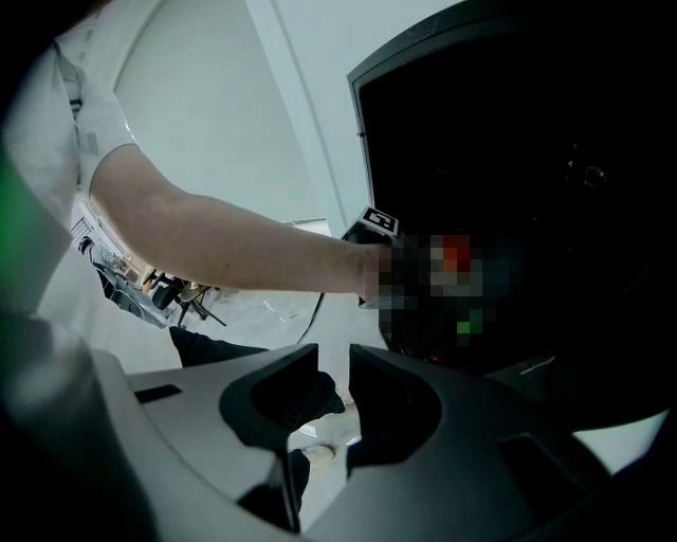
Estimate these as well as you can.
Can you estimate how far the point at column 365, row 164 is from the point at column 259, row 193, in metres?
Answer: Somewhere around 0.968 m.
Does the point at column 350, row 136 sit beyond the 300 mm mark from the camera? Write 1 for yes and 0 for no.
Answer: 1
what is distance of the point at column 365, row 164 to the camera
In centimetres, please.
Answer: I'd estimate 27.8 cm.
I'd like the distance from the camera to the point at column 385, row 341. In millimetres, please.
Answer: Around 856 mm.
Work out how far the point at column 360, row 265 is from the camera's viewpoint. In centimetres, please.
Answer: Maybe 20.6 cm.
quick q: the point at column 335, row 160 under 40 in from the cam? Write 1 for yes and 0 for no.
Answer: 1
